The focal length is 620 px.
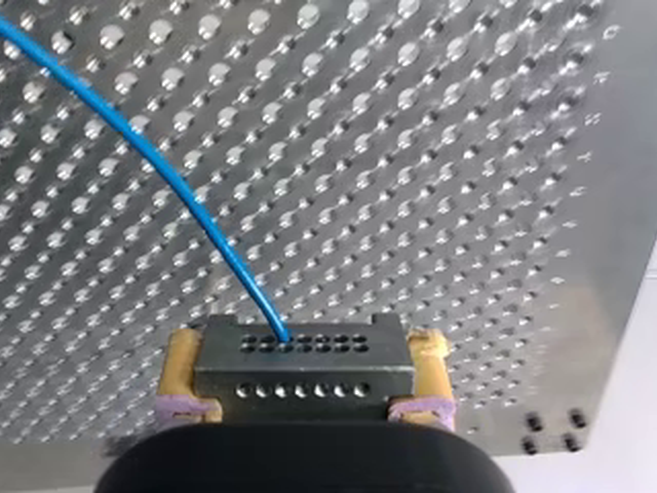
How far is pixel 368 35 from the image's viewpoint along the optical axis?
25.6 centimetres

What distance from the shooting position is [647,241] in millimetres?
333

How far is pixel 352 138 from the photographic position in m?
0.286

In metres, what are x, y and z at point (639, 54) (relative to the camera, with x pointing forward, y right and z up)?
(0.268, 0.129, 0.080)

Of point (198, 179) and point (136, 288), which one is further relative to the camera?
point (136, 288)

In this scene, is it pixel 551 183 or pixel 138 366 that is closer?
pixel 551 183

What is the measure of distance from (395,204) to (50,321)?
0.207 meters

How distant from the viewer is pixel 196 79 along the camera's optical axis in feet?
0.862

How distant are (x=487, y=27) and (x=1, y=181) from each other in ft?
0.752

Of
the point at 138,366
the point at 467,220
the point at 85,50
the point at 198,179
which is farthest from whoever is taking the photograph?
the point at 138,366

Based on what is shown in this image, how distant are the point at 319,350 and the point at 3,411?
36.5 cm

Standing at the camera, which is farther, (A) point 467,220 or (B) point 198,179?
(A) point 467,220

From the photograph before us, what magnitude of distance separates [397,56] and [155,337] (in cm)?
21.3

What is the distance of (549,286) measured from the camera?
0.351m

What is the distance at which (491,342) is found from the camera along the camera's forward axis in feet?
1.259

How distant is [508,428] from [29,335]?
0.325 metres

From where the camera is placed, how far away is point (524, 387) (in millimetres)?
412

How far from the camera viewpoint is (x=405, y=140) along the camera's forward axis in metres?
0.287

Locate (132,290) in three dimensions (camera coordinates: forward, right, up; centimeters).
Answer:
(33.8, -10.9, -2.4)

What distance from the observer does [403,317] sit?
36.7 centimetres

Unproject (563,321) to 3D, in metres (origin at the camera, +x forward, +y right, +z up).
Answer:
(0.370, 0.138, -0.044)

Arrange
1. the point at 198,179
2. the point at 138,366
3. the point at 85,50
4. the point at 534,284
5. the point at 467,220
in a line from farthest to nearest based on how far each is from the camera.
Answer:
the point at 138,366 > the point at 534,284 > the point at 467,220 > the point at 198,179 > the point at 85,50

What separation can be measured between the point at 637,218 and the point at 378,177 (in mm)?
136
